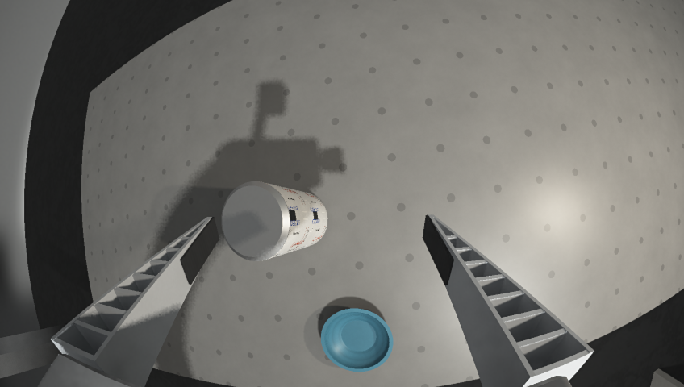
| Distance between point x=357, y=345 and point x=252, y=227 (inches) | 7.9 |
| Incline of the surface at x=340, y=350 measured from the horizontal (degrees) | 37 |
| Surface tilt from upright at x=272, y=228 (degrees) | 90 |
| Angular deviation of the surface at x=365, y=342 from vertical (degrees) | 90 |
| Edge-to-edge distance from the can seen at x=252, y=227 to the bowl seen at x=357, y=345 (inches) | 3.2 |
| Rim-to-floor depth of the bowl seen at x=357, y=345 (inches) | 0.6 |
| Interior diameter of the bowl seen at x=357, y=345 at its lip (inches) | 3.0 |
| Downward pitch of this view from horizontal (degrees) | 77 |
